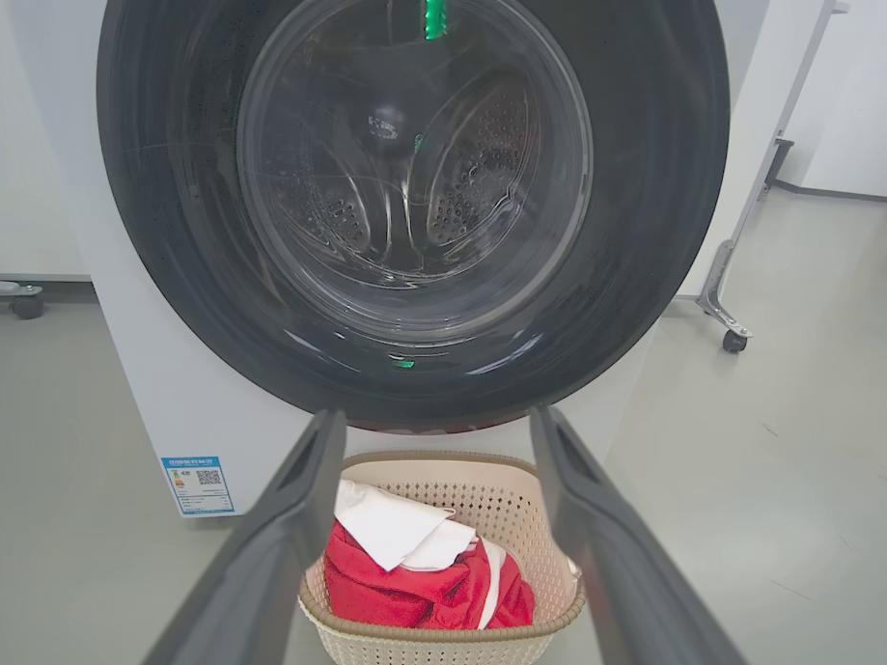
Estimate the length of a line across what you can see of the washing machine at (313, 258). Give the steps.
Actual size ≈ 51.2 cm
Edges: (85, 258), (693, 258)
Apparent size = 693 − 85 = 608 px
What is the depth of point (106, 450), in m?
0.721
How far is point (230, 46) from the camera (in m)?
0.337
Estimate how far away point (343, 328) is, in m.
0.464
